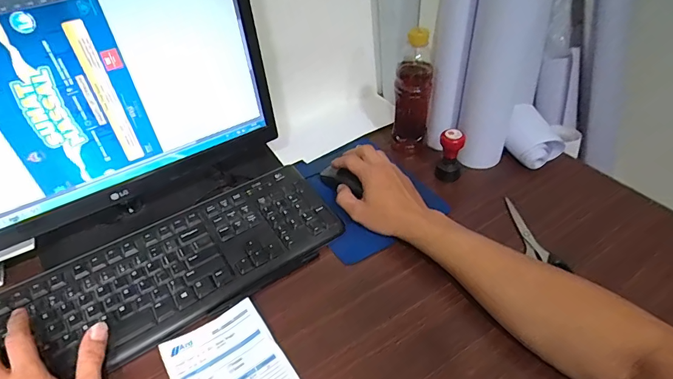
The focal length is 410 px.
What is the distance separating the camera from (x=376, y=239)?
52.2 cm

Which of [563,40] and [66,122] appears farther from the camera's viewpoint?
[563,40]

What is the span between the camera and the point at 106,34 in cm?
41.3

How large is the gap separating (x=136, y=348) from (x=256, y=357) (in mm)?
126

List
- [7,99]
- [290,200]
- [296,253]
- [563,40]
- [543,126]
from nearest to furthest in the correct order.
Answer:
[7,99], [296,253], [290,200], [543,126], [563,40]

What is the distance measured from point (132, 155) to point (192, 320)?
0.678ft

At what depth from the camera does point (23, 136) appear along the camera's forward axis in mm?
417

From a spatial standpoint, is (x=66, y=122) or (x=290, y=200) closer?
(x=66, y=122)

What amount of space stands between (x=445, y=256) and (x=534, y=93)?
49.2cm

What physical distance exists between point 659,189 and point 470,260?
58.1cm

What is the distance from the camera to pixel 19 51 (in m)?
0.381

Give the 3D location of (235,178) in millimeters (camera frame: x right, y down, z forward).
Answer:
(-158, -17, 640)

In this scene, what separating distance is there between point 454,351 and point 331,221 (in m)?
0.215

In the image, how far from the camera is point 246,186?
1.915 ft

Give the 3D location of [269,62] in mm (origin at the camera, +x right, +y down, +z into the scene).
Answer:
(-107, -202, 653)

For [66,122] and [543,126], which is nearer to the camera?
[66,122]

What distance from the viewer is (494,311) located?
0.430m

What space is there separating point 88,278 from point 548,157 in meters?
0.638

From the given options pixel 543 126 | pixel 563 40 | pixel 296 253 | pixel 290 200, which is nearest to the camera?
pixel 296 253

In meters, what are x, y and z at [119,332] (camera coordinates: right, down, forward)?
(-0.231, 0.152, 0.435)

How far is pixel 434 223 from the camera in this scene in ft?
1.563

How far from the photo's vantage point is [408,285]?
1.557 ft

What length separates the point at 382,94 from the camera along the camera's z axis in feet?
2.572
